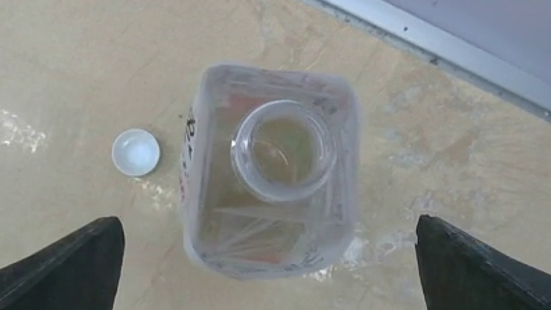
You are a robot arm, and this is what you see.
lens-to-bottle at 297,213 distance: 0.185 metres.
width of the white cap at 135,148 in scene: 0.032 metres.
